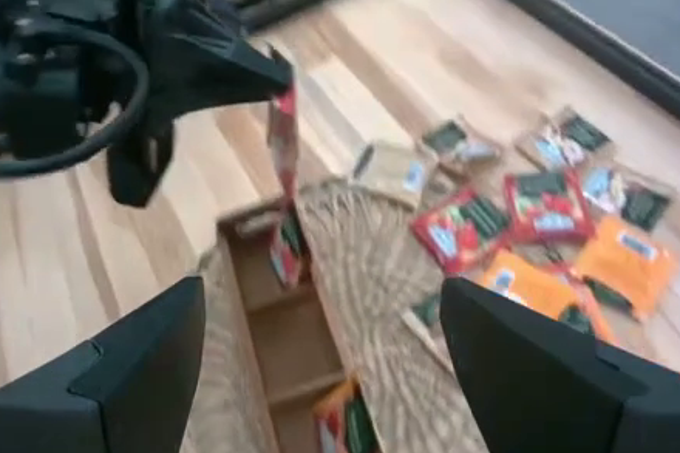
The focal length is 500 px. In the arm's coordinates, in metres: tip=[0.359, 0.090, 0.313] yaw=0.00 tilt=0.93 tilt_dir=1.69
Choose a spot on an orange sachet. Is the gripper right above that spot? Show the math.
Orange sachet: pixel (625, 263)
Going straight down, the gripper lands at: (354, 444)
Error right in the picture ~ 0.238 m
Error up in the picture ~ 0.141 m
Picture right, in the arm's axes = (cos(yaw), sin(yaw)) = (cos(0.00), sin(0.00)) = (1.000, 0.000)
Picture up, in the arm's axes = (-sin(yaw), cos(yaw)) = (0.000, 1.000)
Move = error right * picture right + error up * picture up = 0.238 * (1.000, 0.000) + 0.141 * (0.000, 1.000) = (0.238, 0.141) m
Goal = tip + move = (0.359, 0.090) + (0.238, 0.141) = (0.597, 0.231) m
Length of the move = sqrt(0.238**2 + 0.141**2) = 0.277 m
Lined up (within 0.02 m)? 0.277 >= 0.02, so no
